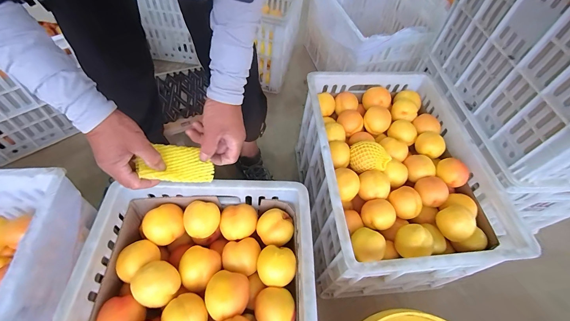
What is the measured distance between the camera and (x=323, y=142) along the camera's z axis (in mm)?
571

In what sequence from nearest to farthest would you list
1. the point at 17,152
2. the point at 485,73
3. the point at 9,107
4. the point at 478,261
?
1. the point at 478,261
2. the point at 485,73
3. the point at 9,107
4. the point at 17,152

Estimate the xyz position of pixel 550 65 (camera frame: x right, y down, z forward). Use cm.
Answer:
(47.7, -17.2, 48.9)

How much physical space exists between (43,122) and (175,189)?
2.089 feet

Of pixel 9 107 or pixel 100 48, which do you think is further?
pixel 9 107

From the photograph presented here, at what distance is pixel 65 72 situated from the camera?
0.288 metres

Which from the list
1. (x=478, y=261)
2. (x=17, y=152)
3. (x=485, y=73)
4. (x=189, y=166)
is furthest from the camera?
(x=17, y=152)

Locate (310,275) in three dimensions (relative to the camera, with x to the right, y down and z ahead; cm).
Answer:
(4.0, 17.6, 40.8)

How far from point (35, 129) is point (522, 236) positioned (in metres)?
1.232

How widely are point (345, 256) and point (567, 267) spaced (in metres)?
0.802

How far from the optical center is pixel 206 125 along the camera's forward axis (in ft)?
1.221

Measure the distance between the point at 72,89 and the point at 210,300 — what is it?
0.346 m

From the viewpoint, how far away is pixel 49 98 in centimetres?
28.4

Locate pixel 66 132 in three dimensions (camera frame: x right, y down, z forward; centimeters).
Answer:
(-70.9, -9.1, 85.5)

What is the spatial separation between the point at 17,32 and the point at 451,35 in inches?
34.29

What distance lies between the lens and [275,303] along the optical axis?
429 mm

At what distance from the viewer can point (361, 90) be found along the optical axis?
736 mm

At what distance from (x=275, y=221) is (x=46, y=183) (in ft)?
1.347

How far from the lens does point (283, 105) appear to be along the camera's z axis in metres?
1.068

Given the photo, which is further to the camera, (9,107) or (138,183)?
(9,107)

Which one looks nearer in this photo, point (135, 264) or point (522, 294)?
point (135, 264)

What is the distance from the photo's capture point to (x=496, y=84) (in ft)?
1.930

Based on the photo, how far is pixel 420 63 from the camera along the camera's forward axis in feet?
2.859
